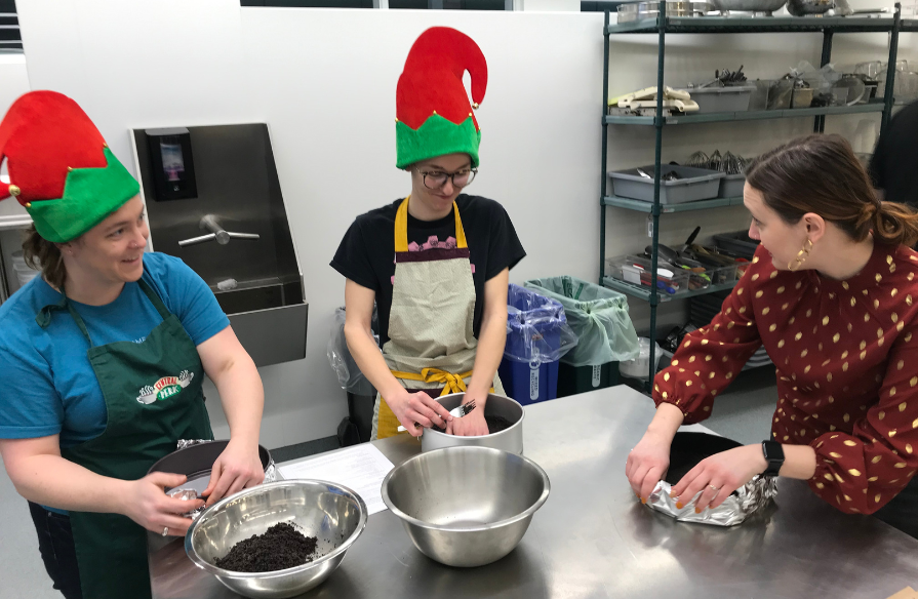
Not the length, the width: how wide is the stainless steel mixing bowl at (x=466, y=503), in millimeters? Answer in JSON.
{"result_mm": 305}
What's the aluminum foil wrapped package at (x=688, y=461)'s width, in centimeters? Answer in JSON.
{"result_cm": 19.8}
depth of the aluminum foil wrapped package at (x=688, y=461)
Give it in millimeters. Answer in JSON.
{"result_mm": 1851}
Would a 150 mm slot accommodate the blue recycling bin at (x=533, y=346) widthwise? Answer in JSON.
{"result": false}
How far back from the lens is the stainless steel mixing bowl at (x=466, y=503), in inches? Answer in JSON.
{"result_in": 69.3}
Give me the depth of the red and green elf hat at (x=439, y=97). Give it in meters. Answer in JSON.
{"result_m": 2.043}
